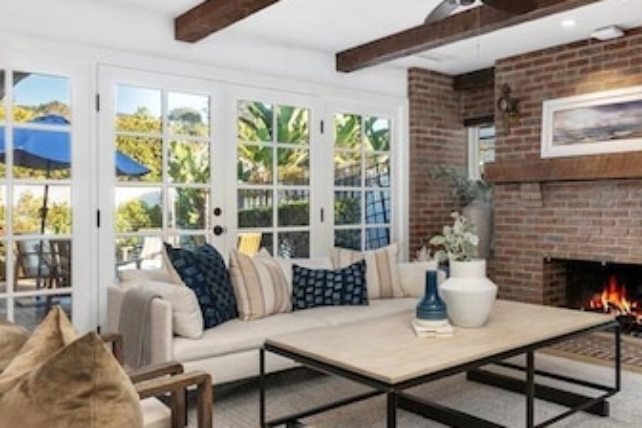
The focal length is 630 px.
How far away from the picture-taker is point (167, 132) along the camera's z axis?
455 cm

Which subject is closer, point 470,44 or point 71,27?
point 71,27

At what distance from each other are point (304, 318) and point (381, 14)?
2104 millimetres

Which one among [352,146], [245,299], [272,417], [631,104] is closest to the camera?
[272,417]

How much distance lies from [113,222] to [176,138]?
75 centimetres

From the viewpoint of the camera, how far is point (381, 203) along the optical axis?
19.4 ft

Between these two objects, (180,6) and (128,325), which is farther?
(180,6)

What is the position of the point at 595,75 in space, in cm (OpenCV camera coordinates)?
(214, -106, 498)

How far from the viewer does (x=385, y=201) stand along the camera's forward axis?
5.96 metres

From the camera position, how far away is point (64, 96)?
415cm

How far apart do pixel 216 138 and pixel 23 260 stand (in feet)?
5.15

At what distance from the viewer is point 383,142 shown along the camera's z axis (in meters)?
5.94

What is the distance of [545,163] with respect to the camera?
518cm

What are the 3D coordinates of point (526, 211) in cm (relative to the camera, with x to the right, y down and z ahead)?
(180, -2, 548)

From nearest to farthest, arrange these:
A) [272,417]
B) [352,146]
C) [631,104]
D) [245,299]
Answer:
1. [272,417]
2. [245,299]
3. [631,104]
4. [352,146]

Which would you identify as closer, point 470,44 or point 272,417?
point 272,417

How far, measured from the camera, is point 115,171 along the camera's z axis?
4299 mm

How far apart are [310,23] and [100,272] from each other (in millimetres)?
2233

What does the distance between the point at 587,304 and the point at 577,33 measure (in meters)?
2.22

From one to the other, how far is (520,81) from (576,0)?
178cm

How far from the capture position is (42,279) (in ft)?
13.2

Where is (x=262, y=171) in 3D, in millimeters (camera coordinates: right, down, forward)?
(-445, -317, 5042)

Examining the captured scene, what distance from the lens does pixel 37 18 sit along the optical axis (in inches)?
160
